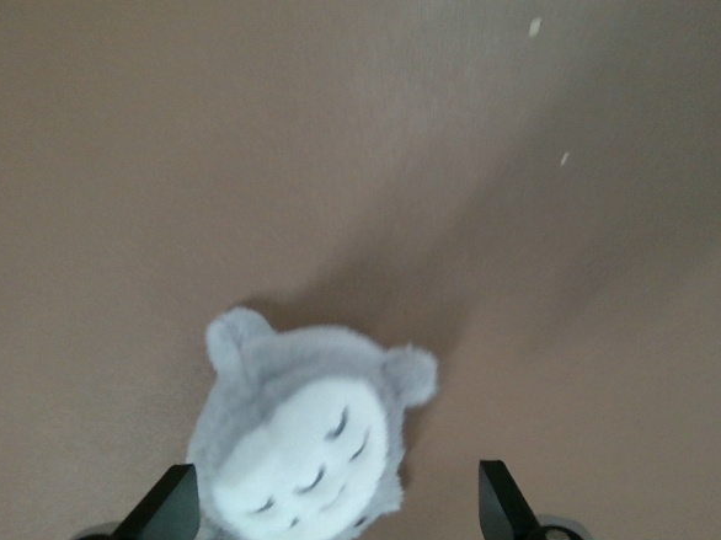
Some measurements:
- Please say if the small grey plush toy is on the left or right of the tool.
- Left
